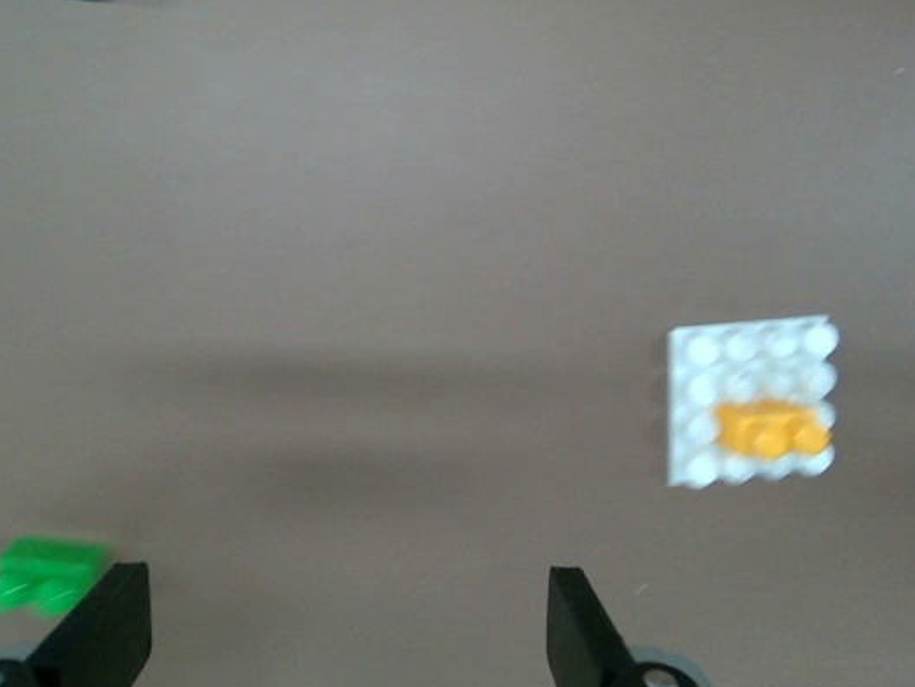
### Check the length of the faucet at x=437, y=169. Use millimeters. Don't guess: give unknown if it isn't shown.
unknown

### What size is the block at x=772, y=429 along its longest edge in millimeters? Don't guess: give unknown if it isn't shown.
~78 mm

